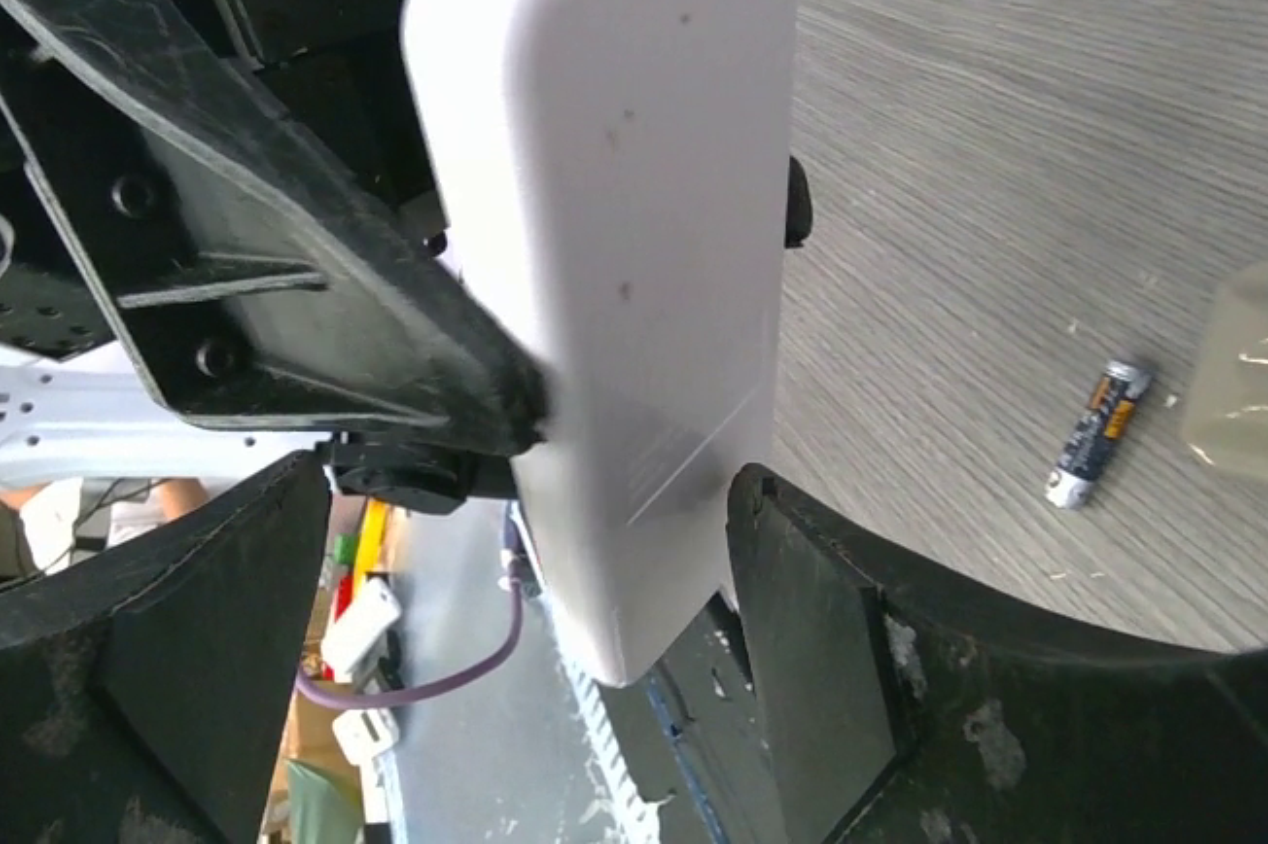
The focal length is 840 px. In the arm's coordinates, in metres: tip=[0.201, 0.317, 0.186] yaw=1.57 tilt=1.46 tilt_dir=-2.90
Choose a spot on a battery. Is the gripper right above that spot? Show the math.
Battery: at (1101, 426)
Where the gripper would land: (524, 475)
Gap right in the image ≈ 0.006 m
Gap up in the image ≈ 0.034 m
Image right, in the arm's axes = (cos(yaw), sin(yaw)) = (cos(1.57), sin(1.57)) = (0.001, 1.000)
Image up, in the arm's axes = (-sin(yaw), cos(yaw)) = (-1.000, 0.001)
Move = gap right × image right + gap up × image up = 0.006 × (0.001, 1.000) + 0.034 × (-1.000, 0.001) = (-0.034, 0.006) m
Goal = tip + move = (0.201, 0.317) + (-0.034, 0.006) = (0.167, 0.323) m
Distance to move = √((-0.034)² + 0.006²) = 0.035 m
Lined up (within 0.02 m)? 0.035 ≥ 0.02, so no
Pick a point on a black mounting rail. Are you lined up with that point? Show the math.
Black mounting rail: at (292, 323)
Where the gripper would land: (524, 475)
Gap right in the image ≈ 0.007 m (as if seen from straight overhead; perspective puts the point's pixel left of the landing spot)
Gap up in the image ≈ 0.017 m
Image right, in the arm's axes = (cos(yaw), sin(yaw)) = (cos(1.57), sin(1.57)) = (0.001, 1.000)
Image up, in the arm's axes = (-sin(yaw), cos(yaw)) = (-1.000, 0.001)
Move = gap right × image right + gap up × image up = 0.007 × (0.001, 1.000) + 0.017 × (-1.000, 0.001) = (-0.017, 0.007) m
Goal = tip + move = (0.201, 0.317) + (-0.017, 0.007) = (0.184, 0.324) m
Distance to move = √((-0.017)² + 0.007²) = 0.018 m
Lined up (within 0.02 m)? 0.018 < 0.02, so yes
